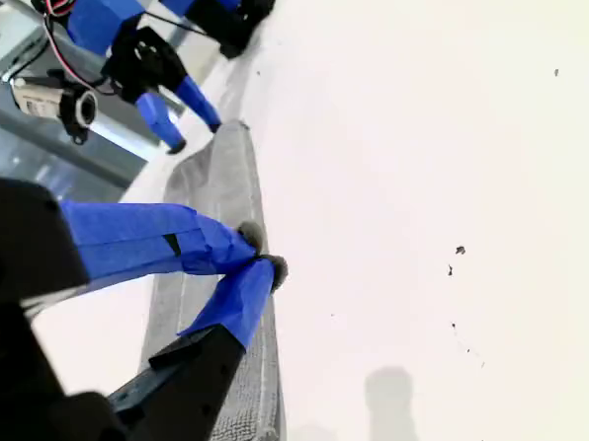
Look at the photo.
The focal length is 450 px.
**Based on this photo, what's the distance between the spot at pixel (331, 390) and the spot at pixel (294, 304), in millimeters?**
57 mm

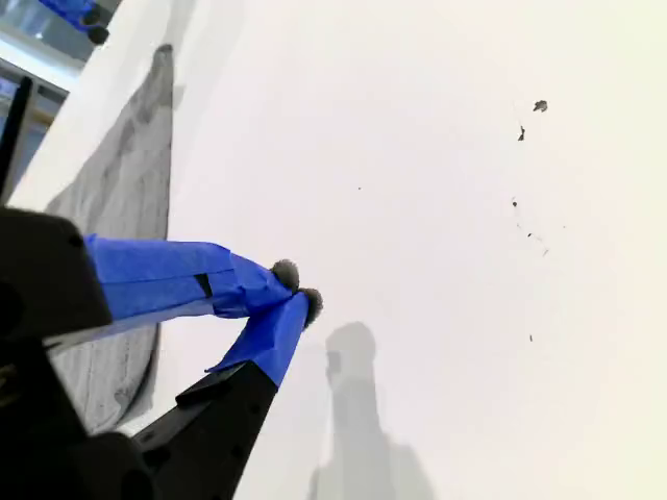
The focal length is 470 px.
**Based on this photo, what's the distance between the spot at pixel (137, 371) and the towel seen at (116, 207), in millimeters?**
170 mm

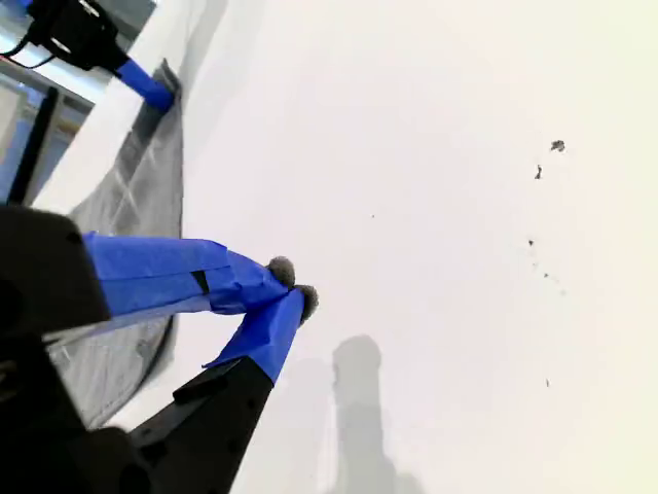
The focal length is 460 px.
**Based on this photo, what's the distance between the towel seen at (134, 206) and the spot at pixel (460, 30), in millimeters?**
309 mm

